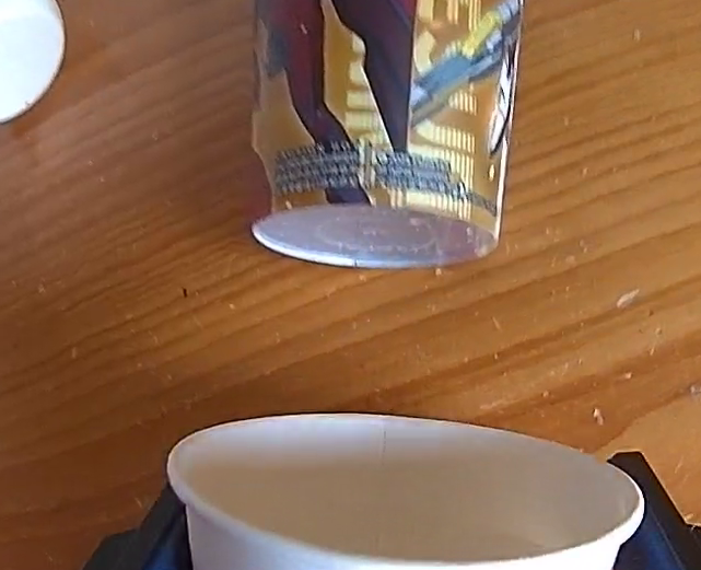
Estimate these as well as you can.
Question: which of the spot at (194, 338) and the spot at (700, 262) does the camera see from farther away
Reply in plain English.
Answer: Between the spot at (700, 262) and the spot at (194, 338), the one that lies farther from the camera is the spot at (194, 338).

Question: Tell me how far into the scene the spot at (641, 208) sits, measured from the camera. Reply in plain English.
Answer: From the lens, the spot at (641, 208) is about 159 millimeters away.

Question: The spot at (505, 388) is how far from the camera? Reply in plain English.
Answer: Seen from the camera, the spot at (505, 388) lies at a depth of 157 millimeters.

